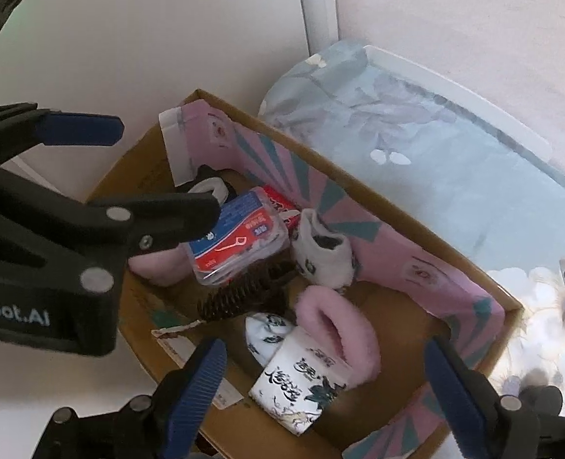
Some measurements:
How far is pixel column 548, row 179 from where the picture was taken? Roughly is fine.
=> 24 centimeters.
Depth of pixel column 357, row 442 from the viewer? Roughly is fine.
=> 17 centimeters.
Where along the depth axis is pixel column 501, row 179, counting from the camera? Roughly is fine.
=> 26 centimeters.
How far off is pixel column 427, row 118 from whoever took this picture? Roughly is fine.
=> 31 centimeters.
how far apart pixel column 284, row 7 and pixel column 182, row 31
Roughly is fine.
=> 13 centimeters.
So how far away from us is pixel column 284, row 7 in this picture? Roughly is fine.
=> 31 centimeters.
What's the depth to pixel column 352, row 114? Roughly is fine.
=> 33 centimeters.
